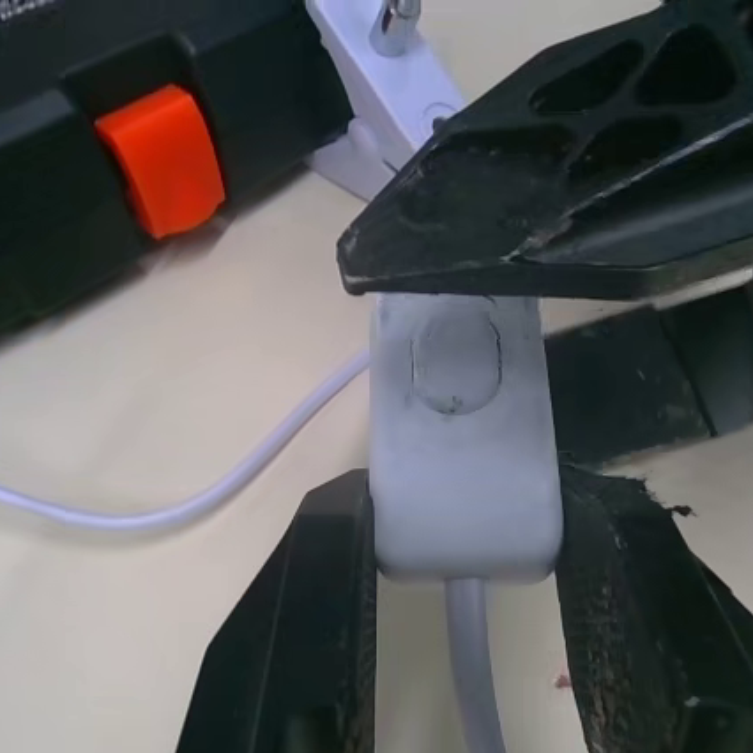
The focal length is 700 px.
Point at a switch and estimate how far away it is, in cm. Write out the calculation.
Position in the image: (460, 435)
Opposite edges: (370, 438), (552, 438)
Size in pixels = 552 - 370 = 182 px
Real size ~ 2.3 cm
Depth = focal length * real size / size in pixels = 700 * 2.3 / 182 = 8.8 cm
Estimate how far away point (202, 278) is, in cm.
24.2
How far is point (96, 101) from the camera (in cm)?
19.9
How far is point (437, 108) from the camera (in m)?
0.233
